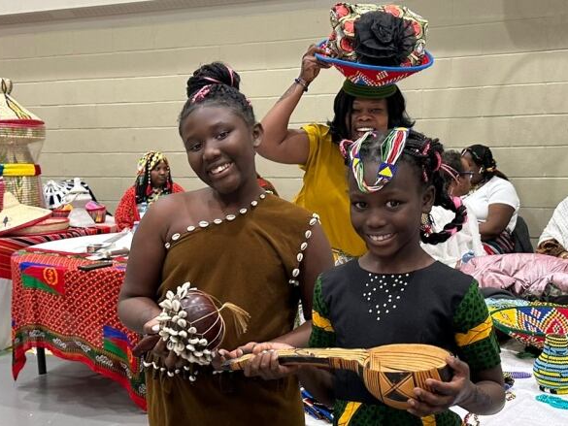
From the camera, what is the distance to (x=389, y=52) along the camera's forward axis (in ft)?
7.73

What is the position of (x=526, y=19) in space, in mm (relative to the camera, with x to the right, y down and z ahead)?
(1683, -1340, 5173)

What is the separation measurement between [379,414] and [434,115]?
4524 mm

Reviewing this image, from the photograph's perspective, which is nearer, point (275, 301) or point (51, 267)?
point (275, 301)

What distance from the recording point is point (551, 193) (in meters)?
5.25

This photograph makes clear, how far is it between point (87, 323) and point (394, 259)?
2.41 metres

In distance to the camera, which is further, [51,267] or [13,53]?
[13,53]

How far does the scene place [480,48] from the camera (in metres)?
5.32

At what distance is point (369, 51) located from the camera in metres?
2.37

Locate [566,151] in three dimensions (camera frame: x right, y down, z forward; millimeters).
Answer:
(1961, -425, 5168)

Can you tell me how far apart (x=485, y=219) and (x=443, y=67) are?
118 cm

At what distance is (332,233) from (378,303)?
1.26 m

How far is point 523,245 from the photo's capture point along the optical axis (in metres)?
5.14

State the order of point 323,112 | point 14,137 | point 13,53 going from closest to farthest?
point 14,137, point 323,112, point 13,53

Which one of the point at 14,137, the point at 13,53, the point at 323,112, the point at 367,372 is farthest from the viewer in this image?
the point at 13,53

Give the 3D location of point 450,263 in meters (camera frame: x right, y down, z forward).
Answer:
(0.95, 0.29, 4.30)

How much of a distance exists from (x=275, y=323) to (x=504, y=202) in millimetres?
3905

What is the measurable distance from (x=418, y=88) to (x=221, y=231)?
4.40 meters

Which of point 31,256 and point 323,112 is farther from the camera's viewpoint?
point 323,112

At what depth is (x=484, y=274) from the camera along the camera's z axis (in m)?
4.02

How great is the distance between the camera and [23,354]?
3.71 meters

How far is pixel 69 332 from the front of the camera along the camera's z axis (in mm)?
3481

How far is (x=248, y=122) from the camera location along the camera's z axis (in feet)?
4.72
